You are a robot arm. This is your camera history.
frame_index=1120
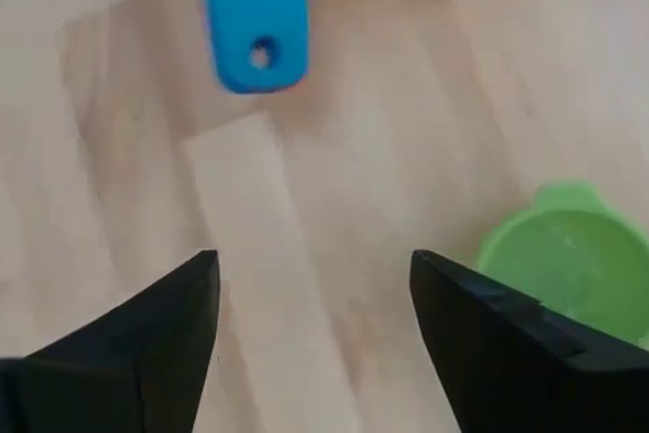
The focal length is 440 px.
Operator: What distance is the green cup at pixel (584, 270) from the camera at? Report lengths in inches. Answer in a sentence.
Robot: It's roughly 6.0 inches from the lens.
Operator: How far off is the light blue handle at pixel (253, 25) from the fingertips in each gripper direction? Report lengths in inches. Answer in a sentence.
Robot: Move the gripper 0.7 inches to the left, 2.2 inches up and 2.4 inches forward.
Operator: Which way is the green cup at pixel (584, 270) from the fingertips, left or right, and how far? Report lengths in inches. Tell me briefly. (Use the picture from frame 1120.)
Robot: Roughly 3.8 inches to the right.
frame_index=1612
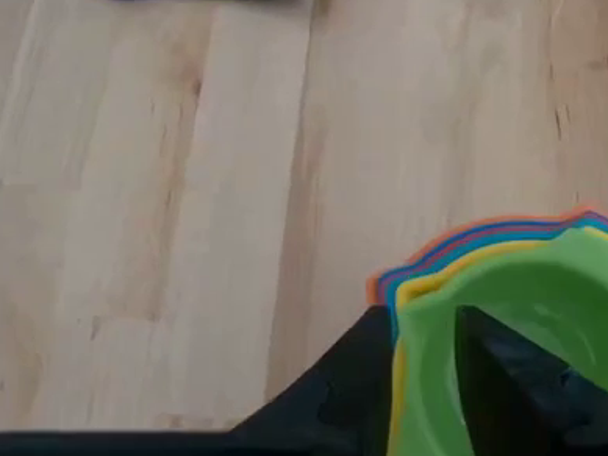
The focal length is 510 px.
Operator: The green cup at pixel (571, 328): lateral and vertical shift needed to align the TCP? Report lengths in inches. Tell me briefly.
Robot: Just 1.5 inches to the right and 0.4 inches down.
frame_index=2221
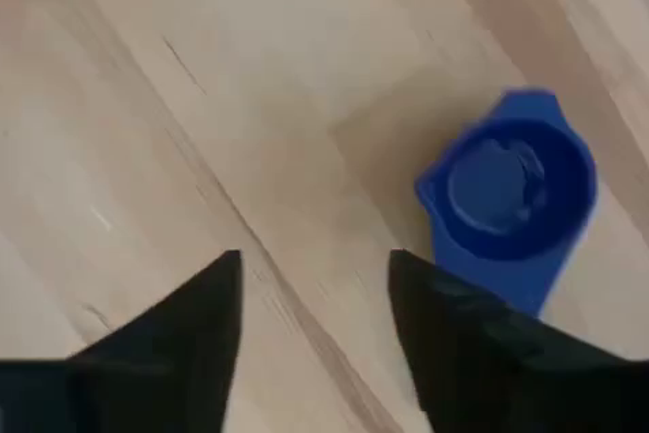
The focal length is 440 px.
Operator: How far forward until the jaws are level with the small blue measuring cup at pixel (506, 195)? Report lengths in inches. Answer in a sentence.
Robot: I'd say 2.1 inches.
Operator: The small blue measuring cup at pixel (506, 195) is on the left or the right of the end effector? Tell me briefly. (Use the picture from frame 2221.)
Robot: Right, that's it.
